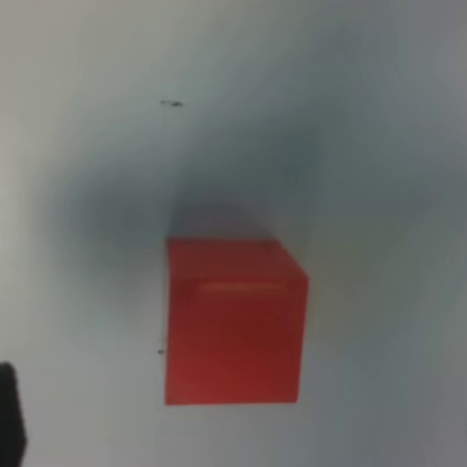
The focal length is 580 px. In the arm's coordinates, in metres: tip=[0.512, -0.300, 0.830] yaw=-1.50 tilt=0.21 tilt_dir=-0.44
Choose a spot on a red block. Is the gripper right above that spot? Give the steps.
Red block: at (237, 291)
Where the gripper would land: (214, 305)
Offset right in the picture ≈ 0.007 m
Offset up in the picture ≈ 0.004 m
Picture right, in the arm's axes = (cos(yaw), sin(yaw)) = (cos(-1.50), sin(-1.50)) = (0.071, -0.997)
Picture up, in the arm's axes = (-sin(yaw), cos(yaw)) = (0.997, 0.071)
Move = offset right · picture right + offset up · picture up = 0.007 · (0.071, -0.997) + 0.004 · (0.997, 0.071) = (0.004, -0.007) m
New position = tip + move = (0.512, -0.300) + (0.004, -0.007) = (0.516, -0.307) m
Distance to move = √(0.004² + (-0.007)²) = 0.008 m
Lined up (within 0.02 m)? 0.008 < 0.02, so yes
